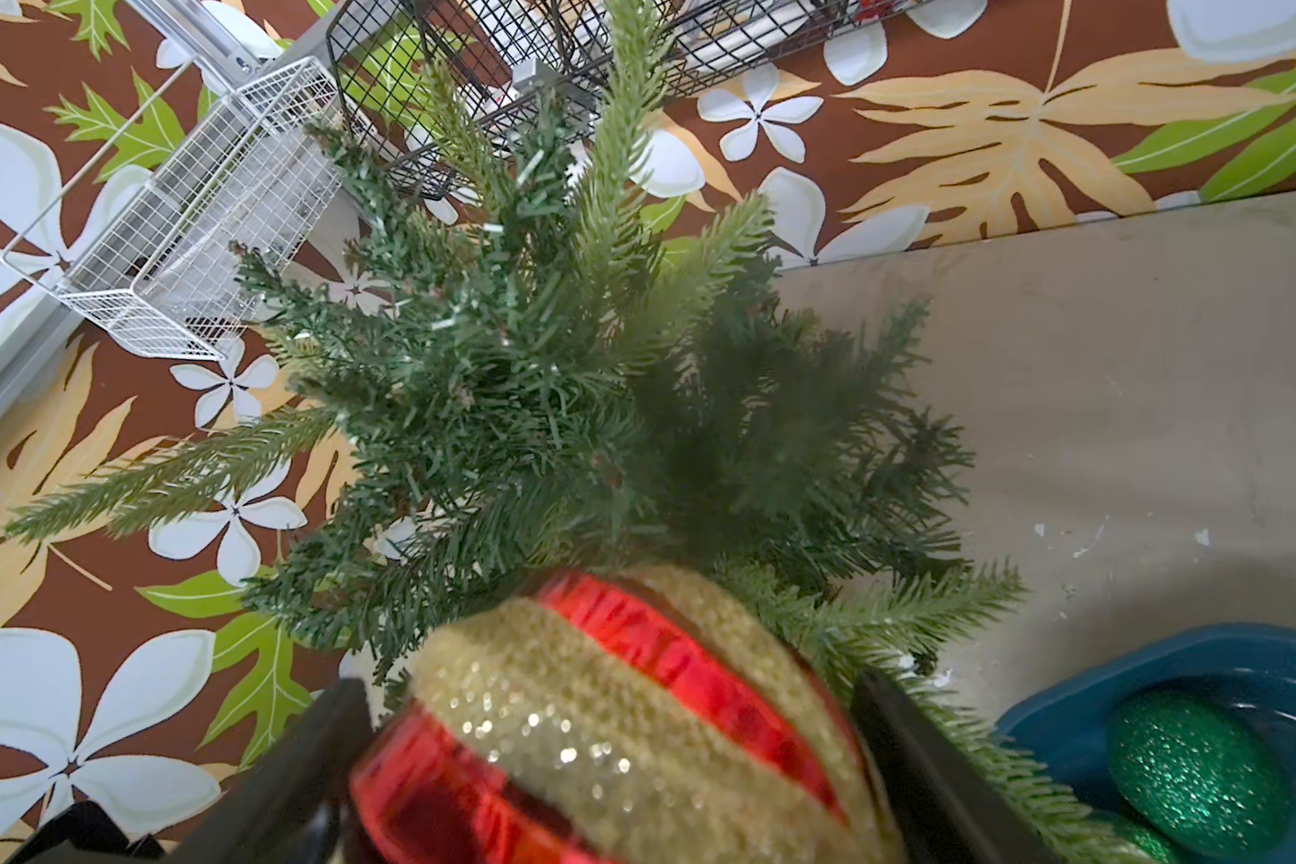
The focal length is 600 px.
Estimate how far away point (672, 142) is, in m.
0.553
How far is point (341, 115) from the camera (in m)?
0.579
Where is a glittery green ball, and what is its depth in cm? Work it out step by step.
Pixel: (1195, 769)
Edges: (1154, 824), (1244, 723)
Size in the image = √((1244 − 1154)² + (824 − 723)²) = 135 px
Real size ≈ 5.4 cm
Depth = focal length × real size ÷ size in the image = 600 × 5.4 ÷ 135 = 24.0 cm
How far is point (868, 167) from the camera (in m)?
0.502
